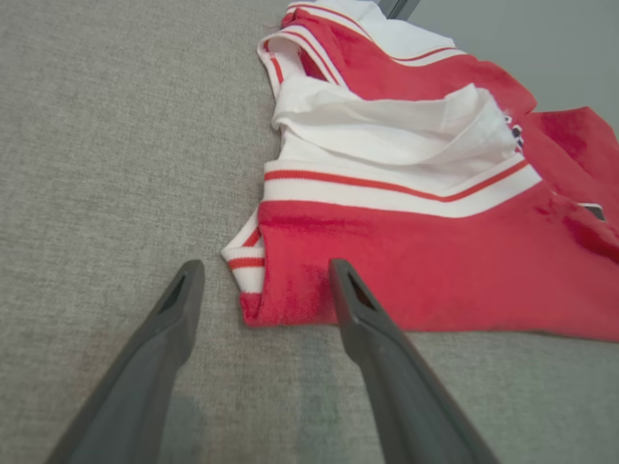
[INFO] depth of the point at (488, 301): 6.0 inches.
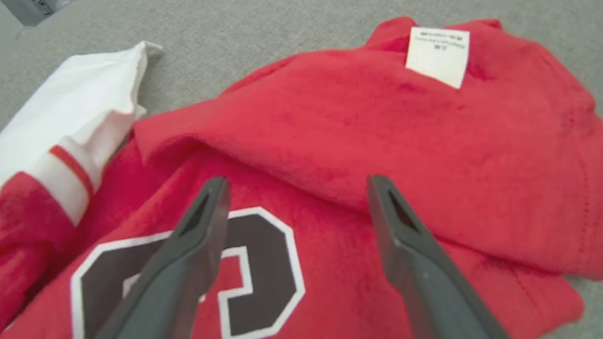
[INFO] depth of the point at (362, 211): 5.1 inches.
